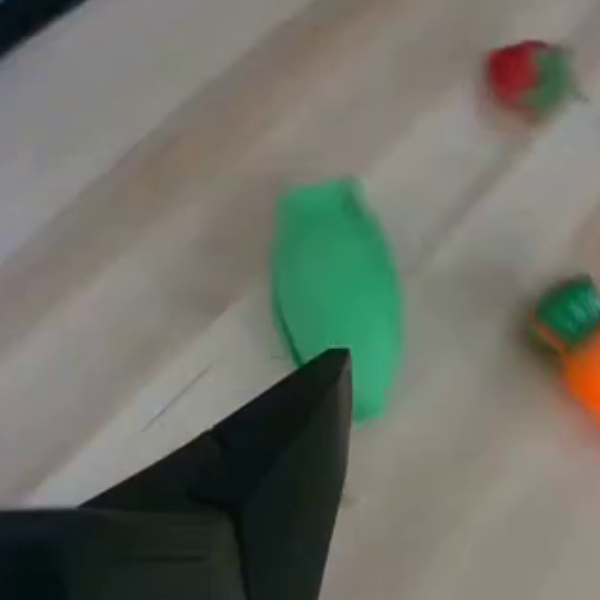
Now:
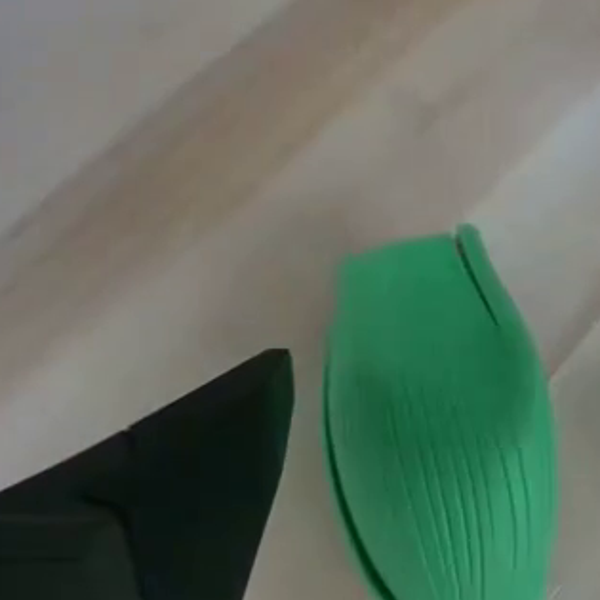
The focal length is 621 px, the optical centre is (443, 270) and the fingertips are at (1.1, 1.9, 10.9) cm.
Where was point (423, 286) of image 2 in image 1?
[322, 208]
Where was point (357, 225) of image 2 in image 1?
[294, 183]
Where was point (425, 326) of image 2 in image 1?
[322, 228]
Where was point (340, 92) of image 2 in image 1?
[284, 100]
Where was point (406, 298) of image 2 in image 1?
[313, 213]
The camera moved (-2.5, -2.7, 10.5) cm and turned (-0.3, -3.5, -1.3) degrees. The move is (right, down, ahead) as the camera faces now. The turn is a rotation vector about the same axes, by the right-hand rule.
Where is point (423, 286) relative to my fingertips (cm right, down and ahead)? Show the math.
In image 1: (322, 208)
Lens distortion: small
Corrected for the turn = (322, 208) rotated by (0.3, 3.5, 1.3) degrees = (362, 203)
Parallax in y = 203 - 286 = -83 px
Pixels from centre = 203 - 270 = -67 px
Depth = (focal length * move down - pixels from centre * move ahead) / parallax = (621 * (-2.7) - (-67) * 10.5) / (-83) = (-1676.7 - (-703.5)) / (-83) = -973.2 / (-83) = 11.7 cm
Right of the camera = (x - centre x) * depth / focal length = (423 - 443) * 11.7 / 621 = -0.4 cm
Down from the camera = (y - centre y) * depth / focal length = (286 - 270) * 11.7 / 621 = 0.3 cm
From the fingertips = (right, down, depth) - fingertips = (-0.4, 0.3, 11.7) - (1.1, 1.9, 10.9) = (-1.5, -1.6, 0.8) cm
Between the fingers? maybe
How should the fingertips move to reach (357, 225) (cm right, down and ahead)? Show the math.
In image 1: (294, 183)
Lens distortion: small
Corrected for the turn = (294, 183) rotated by (0.3, 3.5, 1.3) degrees = (336, 178)
Parallax in y = 178 - 225 = -47 px
Pixels from centre = 178 - 270 = -92 px
Depth = (focal length * move down - pixels from centre * move ahead) / parallax = (621 * (-2.7) - (-92) * 10.5) / (-47) = (-1676.7 - (-966)) / (-47) = -710.7 / (-47) = 15.1 cm
Right of the camera = (x - centre x) * depth / focal length = (357 - 443) * 15.1 / 621 = -2.1 cm
Down from the camera = (y - centre y) * depth / focal length = (225 - 270) * 15.1 / 621 = -1.1 cm
From the fingertips = (right, down, depth) - fingertips = (-2.1, -1.1, 15.1) - (1.1, 1.9, 10.9) = (-3.2, -3.0, 4.2) cm
Between the fingers? no
